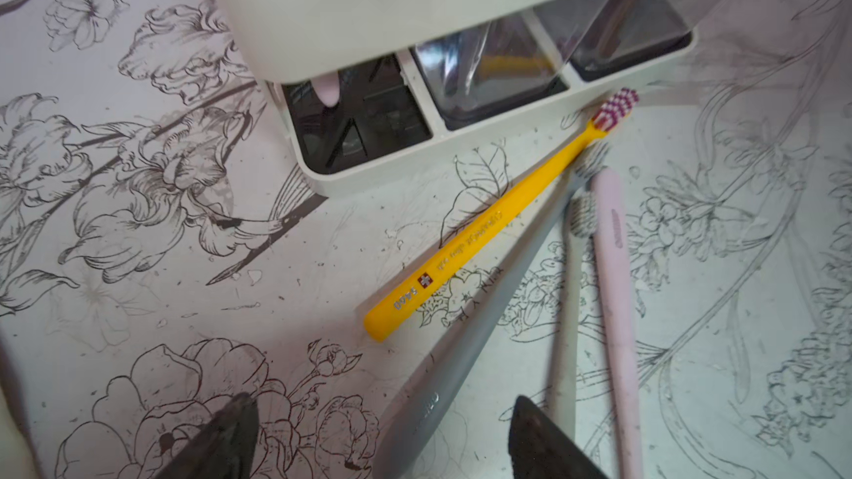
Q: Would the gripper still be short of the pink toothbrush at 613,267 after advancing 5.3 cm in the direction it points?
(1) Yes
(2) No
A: (1)
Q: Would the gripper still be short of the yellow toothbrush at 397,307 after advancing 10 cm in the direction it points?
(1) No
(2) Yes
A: (1)
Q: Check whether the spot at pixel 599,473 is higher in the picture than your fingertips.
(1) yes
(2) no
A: (2)
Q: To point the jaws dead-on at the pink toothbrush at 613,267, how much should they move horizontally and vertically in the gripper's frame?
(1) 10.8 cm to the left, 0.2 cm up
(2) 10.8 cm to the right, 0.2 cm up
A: (2)
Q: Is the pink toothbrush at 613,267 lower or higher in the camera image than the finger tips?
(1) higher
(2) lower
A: (1)
